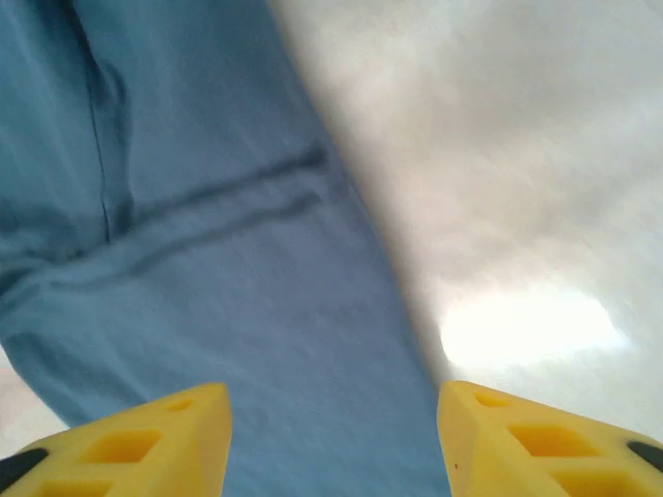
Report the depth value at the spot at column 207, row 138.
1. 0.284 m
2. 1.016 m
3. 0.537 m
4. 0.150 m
4
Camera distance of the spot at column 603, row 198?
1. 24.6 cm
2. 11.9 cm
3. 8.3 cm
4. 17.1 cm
2
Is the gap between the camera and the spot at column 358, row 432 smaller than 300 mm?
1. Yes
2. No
1
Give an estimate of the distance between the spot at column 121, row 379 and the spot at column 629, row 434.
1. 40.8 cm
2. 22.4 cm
2
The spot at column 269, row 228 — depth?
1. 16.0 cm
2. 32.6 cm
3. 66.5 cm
1
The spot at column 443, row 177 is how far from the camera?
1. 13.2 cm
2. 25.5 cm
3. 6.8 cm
1
